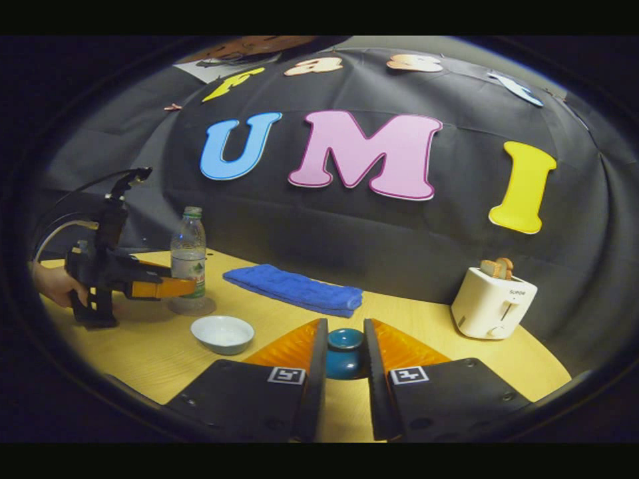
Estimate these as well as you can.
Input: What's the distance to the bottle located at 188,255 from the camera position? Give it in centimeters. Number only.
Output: 26.4
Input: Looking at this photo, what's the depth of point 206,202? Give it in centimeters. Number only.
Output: 68.3
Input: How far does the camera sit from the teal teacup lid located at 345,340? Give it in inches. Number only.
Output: 4.6
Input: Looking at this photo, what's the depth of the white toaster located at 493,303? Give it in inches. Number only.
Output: 9.4
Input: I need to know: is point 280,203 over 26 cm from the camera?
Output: yes
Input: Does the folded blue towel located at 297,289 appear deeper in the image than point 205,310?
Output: yes
